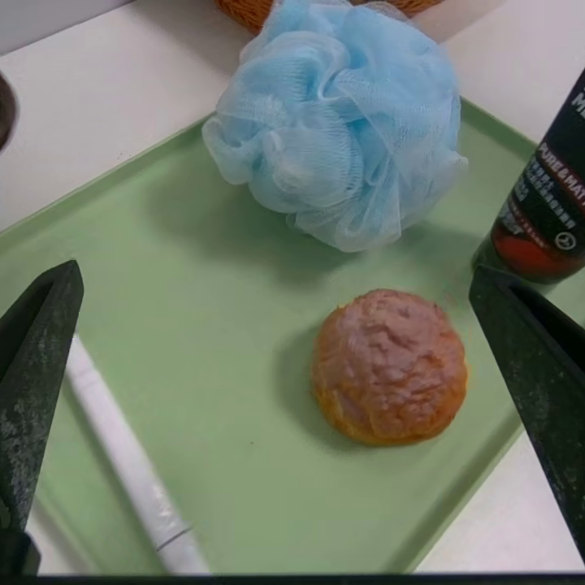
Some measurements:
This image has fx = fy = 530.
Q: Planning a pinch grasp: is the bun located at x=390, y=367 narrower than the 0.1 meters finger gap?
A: Yep.
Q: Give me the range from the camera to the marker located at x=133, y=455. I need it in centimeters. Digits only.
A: 23.7
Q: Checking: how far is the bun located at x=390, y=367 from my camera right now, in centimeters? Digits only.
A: 22.0
